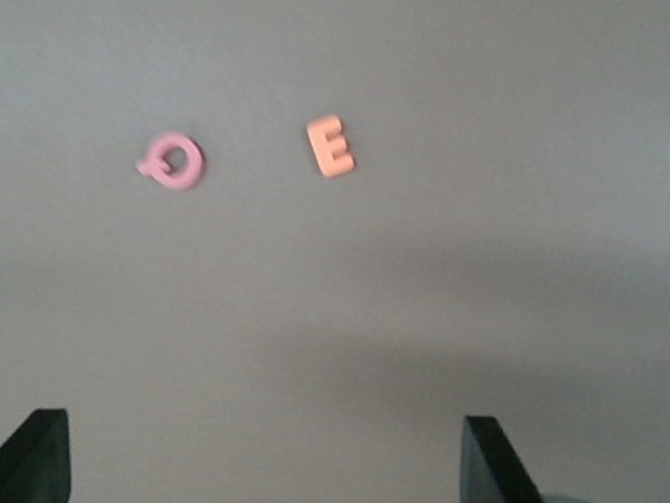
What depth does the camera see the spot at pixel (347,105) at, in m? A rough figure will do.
0.40
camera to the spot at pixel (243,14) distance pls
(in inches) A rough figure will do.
16
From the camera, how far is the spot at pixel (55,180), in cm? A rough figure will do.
41
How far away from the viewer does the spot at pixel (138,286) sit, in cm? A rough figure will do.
42
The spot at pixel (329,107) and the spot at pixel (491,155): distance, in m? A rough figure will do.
0.10
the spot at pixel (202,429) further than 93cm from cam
no
